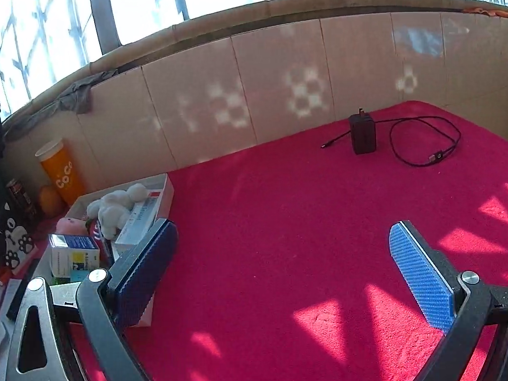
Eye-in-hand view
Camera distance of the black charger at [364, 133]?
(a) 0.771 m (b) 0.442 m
(b) 0.442 m
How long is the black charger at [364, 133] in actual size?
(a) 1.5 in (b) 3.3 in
(b) 3.3 in
